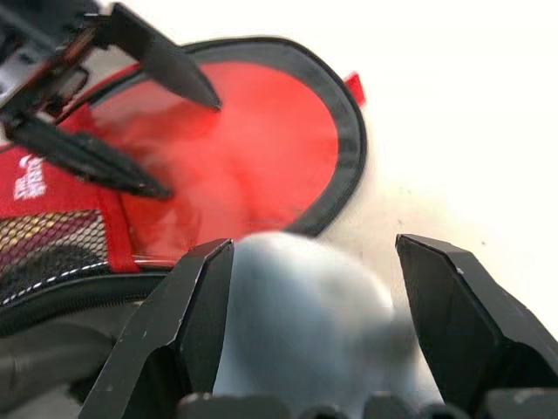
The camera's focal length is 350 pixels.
### Which has more distance from the camera: the surface at (293, 161) or the surface at (432, 271)?
the surface at (293, 161)

### Is the surface at (182, 111) less than 0.11m from the camera?
nope

### How far is the surface at (139, 245) from where the picture was taken? Roughly is fine.
0.17m

### What's the camera's distance to the surface at (210, 264)? Roughly is fine.
0.08m

### Find the depth of the surface at (107, 185). Roughly is fine.
0.16m

